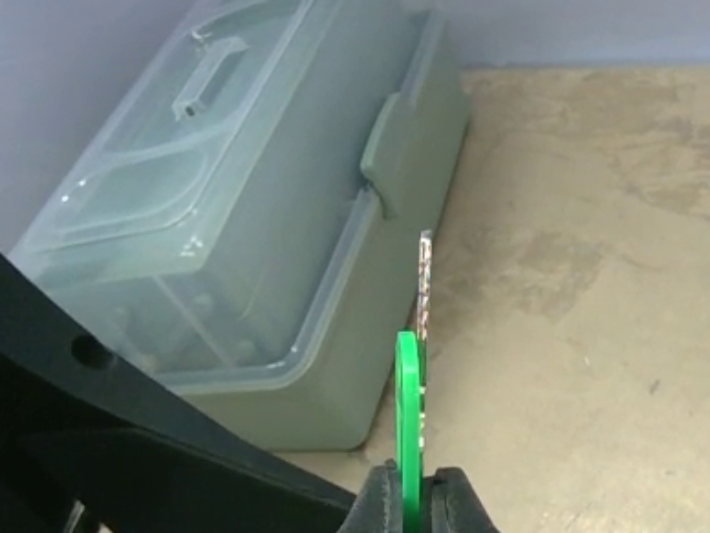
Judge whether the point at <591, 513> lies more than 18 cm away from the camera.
yes
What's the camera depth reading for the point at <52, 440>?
about 17.7 cm
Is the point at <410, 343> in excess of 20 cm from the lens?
no
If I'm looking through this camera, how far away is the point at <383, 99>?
about 64.3 cm
